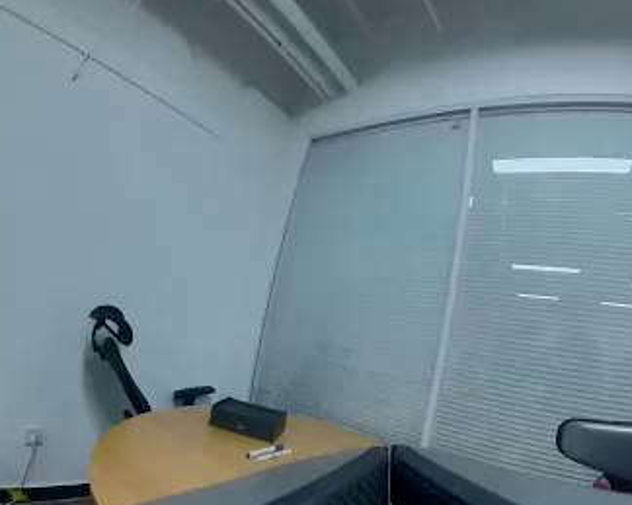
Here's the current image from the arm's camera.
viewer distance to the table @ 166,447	31.1 inches
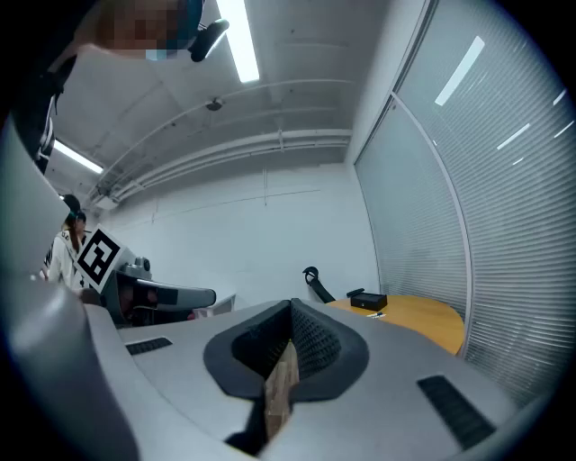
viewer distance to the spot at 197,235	88.4 inches
